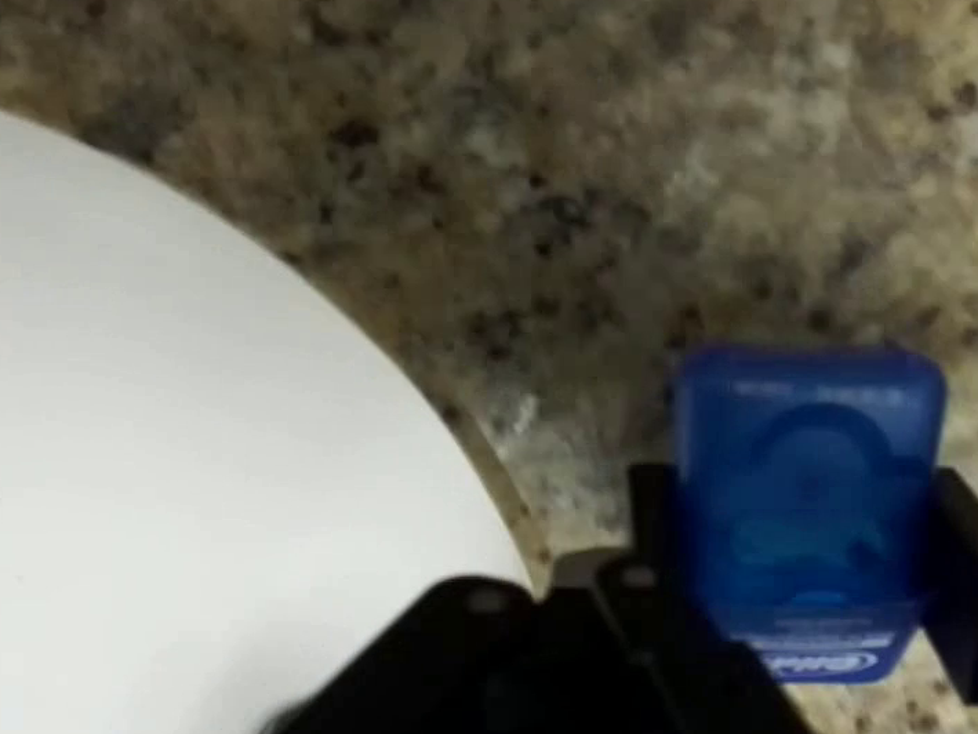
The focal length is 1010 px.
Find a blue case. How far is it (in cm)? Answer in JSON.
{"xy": [806, 425], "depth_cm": 15.3}
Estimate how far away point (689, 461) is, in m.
0.155
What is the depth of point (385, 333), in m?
0.178
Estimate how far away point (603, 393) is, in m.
0.188
